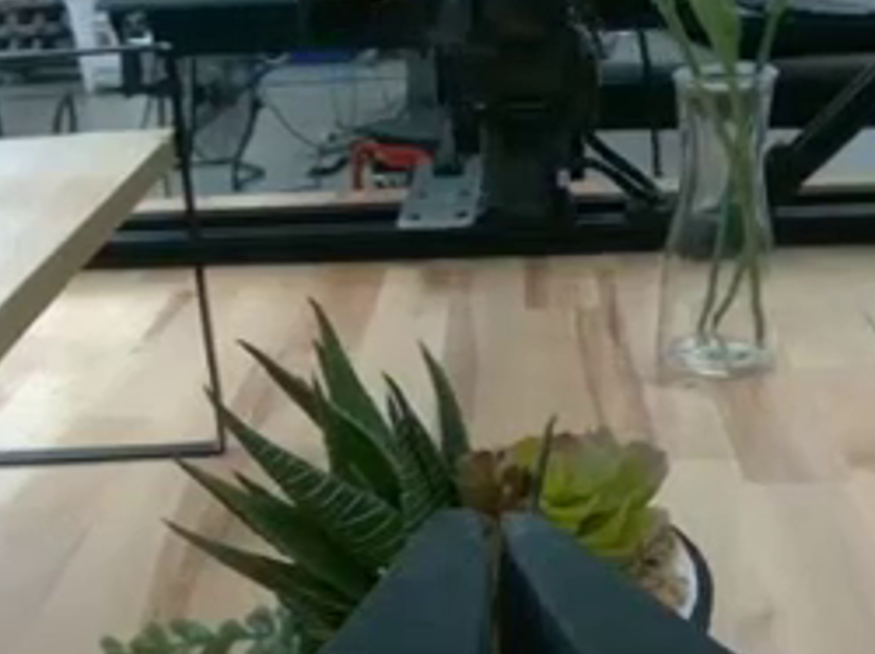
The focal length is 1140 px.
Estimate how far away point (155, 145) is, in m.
0.441
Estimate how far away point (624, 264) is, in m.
0.742
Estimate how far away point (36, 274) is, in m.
0.318
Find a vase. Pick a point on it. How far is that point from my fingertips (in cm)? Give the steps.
Where the fingertips would meet: at (492, 562), depth ≈ 11.0 cm
Vase: at (715, 333), depth ≈ 58.6 cm
Forward = object depth − fingertip depth = 58.6 − 11.0 = 47.6 cm
Right of the fingertips ≈ 15.9 cm
Down from the fingertips ≈ -3.5 cm
Distance = √(forward² + right² + down²) = √(47.6² + 15.9² + (-3.5)²) = 50.3 cm
